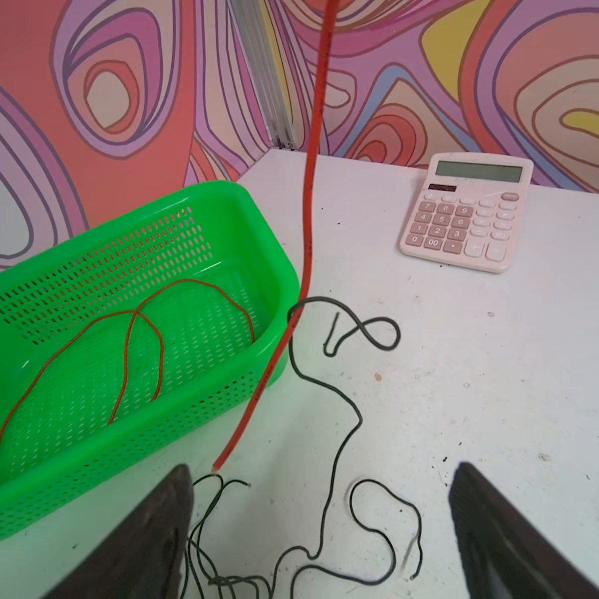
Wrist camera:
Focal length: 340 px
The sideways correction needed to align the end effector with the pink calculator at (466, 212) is 6.8 in right.
